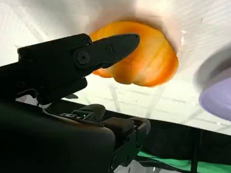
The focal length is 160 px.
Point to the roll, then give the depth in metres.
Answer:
[147,60], 0.148 metres

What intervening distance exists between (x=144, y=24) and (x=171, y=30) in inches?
0.99

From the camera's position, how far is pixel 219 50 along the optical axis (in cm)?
15.6

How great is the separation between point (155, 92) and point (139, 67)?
16.0 cm

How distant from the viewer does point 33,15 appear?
18.4 centimetres

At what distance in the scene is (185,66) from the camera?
196 millimetres

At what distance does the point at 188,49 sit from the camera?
0.547ft

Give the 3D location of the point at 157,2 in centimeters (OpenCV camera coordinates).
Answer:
(3.2, -6.5, 12.8)

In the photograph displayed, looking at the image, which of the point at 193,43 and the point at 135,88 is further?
the point at 135,88

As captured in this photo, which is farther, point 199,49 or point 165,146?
point 165,146

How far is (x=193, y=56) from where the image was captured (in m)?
0.176

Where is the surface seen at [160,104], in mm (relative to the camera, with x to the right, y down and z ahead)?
(97, 40, 350)

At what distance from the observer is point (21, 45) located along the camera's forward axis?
0.258 metres

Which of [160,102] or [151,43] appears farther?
[160,102]

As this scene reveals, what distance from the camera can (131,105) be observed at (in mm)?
417

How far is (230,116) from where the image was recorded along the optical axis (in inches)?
9.56

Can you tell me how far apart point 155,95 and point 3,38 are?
0.876ft

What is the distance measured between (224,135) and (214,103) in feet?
1.992
